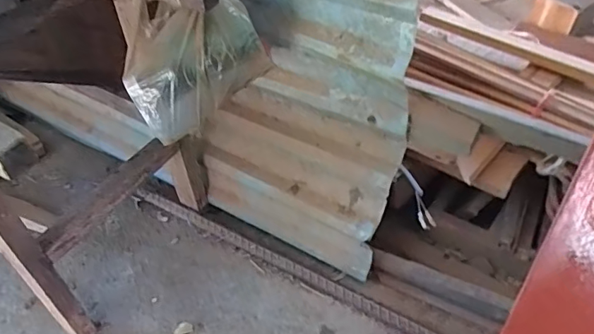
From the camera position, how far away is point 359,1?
0.682 metres

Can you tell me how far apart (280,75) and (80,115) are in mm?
684

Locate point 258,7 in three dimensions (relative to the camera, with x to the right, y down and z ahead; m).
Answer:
(-0.067, -0.272, 0.839)

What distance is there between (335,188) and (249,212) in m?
0.221

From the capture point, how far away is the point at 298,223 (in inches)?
37.62

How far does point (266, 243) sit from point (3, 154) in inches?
25.81

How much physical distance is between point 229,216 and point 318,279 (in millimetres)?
246

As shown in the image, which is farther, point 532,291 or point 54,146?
point 54,146

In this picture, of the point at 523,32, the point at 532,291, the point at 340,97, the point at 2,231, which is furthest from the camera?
the point at 523,32

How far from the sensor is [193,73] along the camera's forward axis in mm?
698

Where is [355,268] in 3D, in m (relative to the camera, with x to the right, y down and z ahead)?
(0.109, 0.190, 0.920)

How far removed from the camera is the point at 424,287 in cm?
89.1

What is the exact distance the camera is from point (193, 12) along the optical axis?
0.682m

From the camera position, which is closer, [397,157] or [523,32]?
[397,157]

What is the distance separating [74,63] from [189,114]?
0.661 ft

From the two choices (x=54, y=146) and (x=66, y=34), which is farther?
(x=54, y=146)

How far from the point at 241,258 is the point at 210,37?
0.488 m

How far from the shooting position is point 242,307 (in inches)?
36.01

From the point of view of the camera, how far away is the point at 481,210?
0.967m

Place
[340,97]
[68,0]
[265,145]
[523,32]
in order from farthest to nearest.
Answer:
[523,32] → [265,145] → [340,97] → [68,0]

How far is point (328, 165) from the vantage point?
2.932 feet

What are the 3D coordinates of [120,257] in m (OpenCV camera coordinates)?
(-0.373, 0.191, 1.020)

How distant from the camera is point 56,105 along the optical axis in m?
1.373
